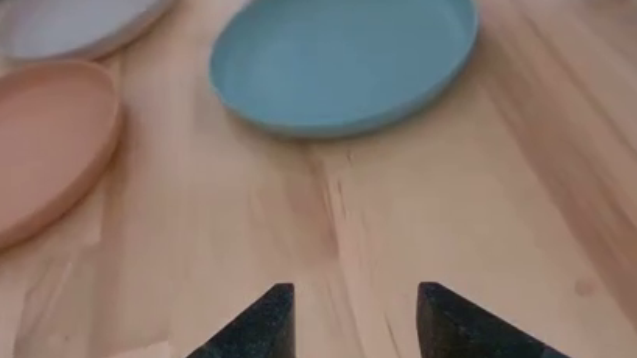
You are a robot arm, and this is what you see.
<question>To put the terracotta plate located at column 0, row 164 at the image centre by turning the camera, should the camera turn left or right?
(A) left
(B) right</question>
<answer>A</answer>
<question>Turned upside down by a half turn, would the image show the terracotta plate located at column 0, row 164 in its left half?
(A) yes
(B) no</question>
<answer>B</answer>
